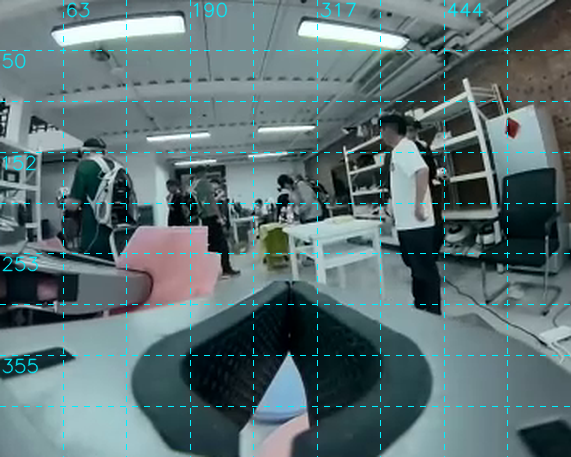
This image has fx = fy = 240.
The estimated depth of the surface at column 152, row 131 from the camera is 15 ft.
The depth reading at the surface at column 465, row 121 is 8 ft.
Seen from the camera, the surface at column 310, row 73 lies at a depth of 10 ft.
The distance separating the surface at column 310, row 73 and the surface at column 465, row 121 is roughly 8 ft.
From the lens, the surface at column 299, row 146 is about 17 ft away.
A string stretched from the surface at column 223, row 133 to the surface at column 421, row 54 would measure 13 ft.
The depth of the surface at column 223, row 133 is 16 ft.
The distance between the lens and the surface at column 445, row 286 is 7 ft.
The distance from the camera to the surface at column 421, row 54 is 7 ft.
